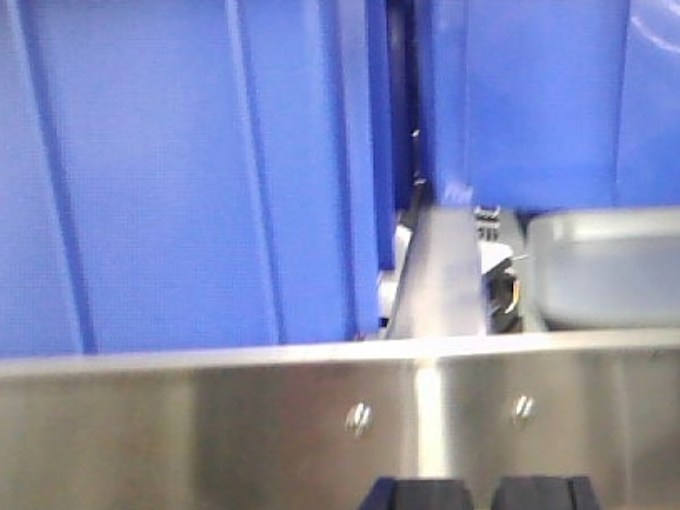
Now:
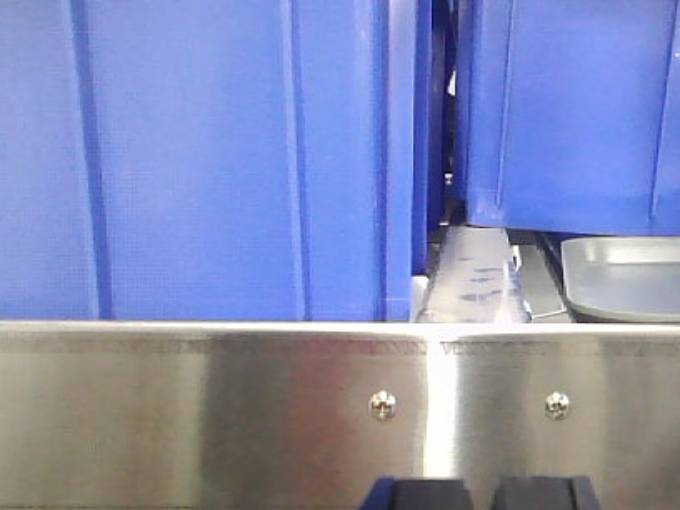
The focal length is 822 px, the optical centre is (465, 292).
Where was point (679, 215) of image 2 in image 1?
[643, 187]
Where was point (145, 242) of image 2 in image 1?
[119, 267]
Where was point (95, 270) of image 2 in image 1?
[73, 298]
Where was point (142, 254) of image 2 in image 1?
[117, 279]
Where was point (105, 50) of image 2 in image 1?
[65, 88]
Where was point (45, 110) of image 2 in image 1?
[12, 149]
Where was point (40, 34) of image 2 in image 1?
[0, 76]
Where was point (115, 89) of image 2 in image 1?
[77, 124]
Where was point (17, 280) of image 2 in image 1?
out of view
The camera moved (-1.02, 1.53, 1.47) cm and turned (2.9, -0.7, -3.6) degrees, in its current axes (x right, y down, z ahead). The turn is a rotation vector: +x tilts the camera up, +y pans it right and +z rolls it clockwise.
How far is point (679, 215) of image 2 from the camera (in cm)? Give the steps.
Same point in image 1: (643, 187)
Lens distortion: small
With the camera's turn undone = (643, 187) rotated by (-2.9, 0.7, 3.6) degrees = (658, 240)
Parallax in y = 240 - 215 = 25 px
Pixels from centre = 240 - 292 = -52 px
Depth = (focal length * move down - pixels from centre * move ahead) / parallax = (822 * 1.53 - (-52) * 1.47) / 25 = (1257.66 - (-76.44)) / 25 = 1334.1 / 25 = 53.4 cm
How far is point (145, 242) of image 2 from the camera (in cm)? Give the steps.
Same point in image 1: (119, 267)
Lens distortion: small
With the camera's turn undone = (119, 267) rotated by (-2.9, 0.7, 3.6) degrees = (132, 287)
Parallax in y = 287 - 242 = 45 px
Pixels from centre = 287 - 292 = -5 px
Depth = (focal length * move down - pixels from centre * move ahead) / parallax = (822 * 1.53 - (-5) * 1.47) / 45 = (1257.66 - (-7.35)) / 45 = 1265.01 / 45 = 28.1 cm
